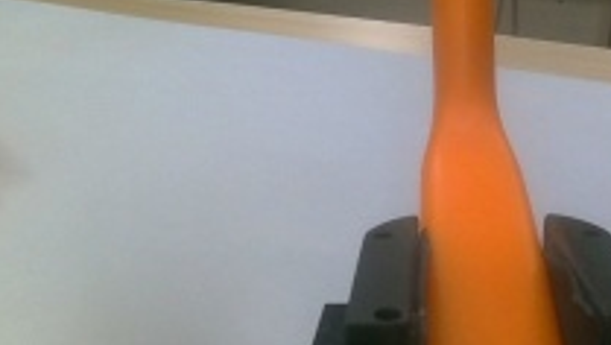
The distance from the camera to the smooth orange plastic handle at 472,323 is 0.08m.
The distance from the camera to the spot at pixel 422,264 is 0.10m.
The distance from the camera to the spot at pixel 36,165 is 0.33m.
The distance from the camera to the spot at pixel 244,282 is 0.24m.
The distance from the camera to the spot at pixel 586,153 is 0.28m.
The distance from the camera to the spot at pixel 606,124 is 0.30m.
